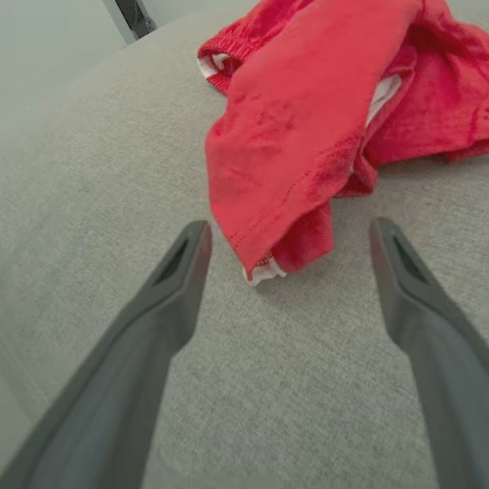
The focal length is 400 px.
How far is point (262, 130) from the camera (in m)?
0.180
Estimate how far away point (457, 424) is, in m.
0.062
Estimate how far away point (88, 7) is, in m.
0.909
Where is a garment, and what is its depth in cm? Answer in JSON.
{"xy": [322, 112], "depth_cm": 16.5}
